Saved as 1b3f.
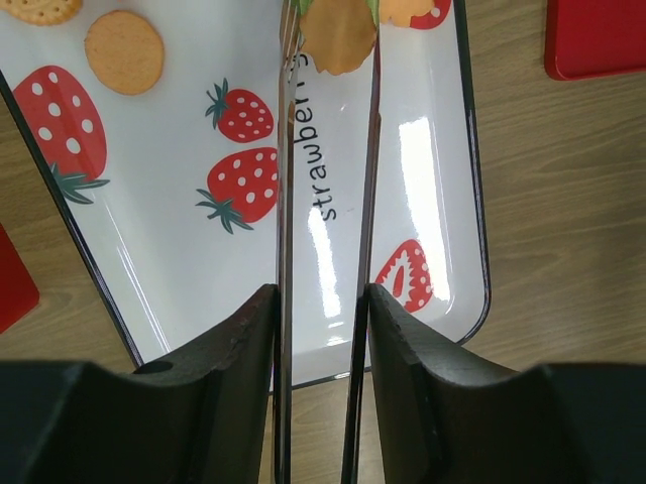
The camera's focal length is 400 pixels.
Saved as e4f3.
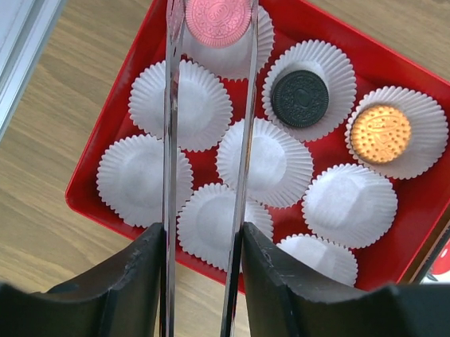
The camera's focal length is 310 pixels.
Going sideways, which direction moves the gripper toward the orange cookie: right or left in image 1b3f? left
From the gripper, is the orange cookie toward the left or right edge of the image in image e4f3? right
